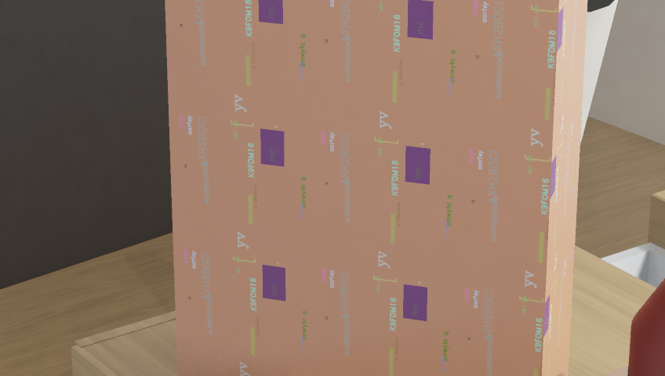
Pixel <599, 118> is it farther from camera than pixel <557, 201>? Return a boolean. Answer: true
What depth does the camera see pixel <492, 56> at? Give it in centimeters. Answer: 80.9
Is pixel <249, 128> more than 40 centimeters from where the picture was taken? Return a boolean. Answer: true
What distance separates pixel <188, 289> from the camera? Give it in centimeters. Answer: 89.5
